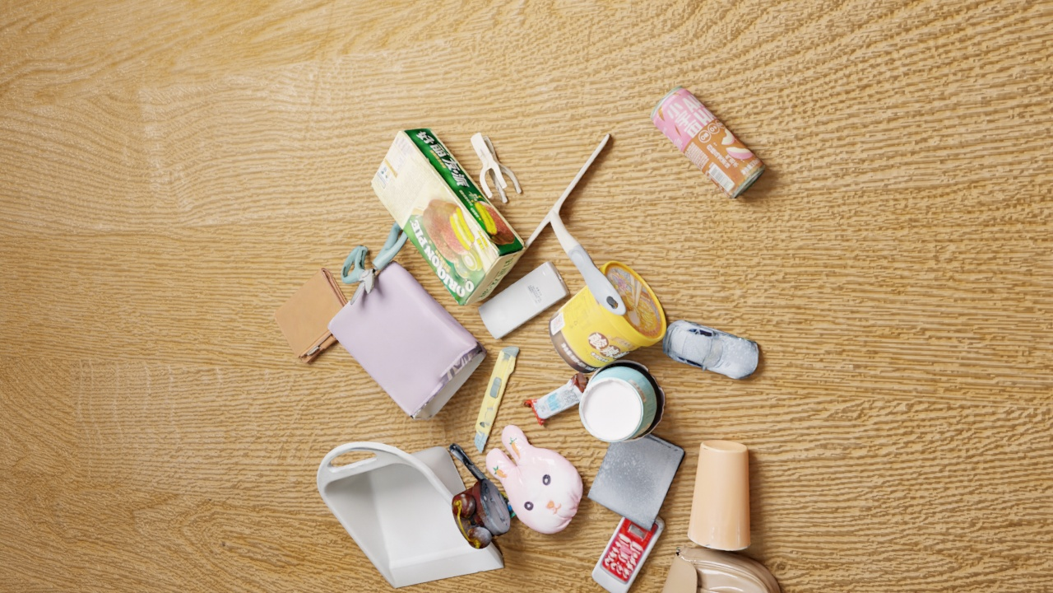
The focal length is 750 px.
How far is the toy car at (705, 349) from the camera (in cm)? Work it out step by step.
Edges: (664, 336), (757, 365)
Real span ≈ 12.4 cm
Span in the image = √((757 - 664)² + (365 - 336)²) = 97 px
Depth = focal length × real span / span in the image = 750 × 12.4 / 97 = 95.9 cm
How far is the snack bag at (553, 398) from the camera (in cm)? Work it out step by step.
Edges: (532, 411), (588, 378)
Real span ≈ 9.1 cm
Span in the image = √((588 - 532)² + (411 - 378)²) = 65 px
Depth = focal length × real span / span in the image = 750 × 9.1 / 65 = 105.0 cm
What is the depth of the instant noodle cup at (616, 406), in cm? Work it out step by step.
Edges: (580, 401), (665, 401)
Real span ≈ 10.9 cm
Span in the image = 665 - 580 = 85 px
Depth = focal length × real span / span in the image = 750 × 10.9 / 85 = 96.2 cm
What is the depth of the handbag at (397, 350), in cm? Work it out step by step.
Edges: (357, 287), (459, 388)
Real span ≈ 21.2 cm
Span in the image = √((459 - 357)² + (388 - 287)²) = 144 px
Depth = focal length × real span / span in the image = 750 × 21.2 / 144 = 110.4 cm
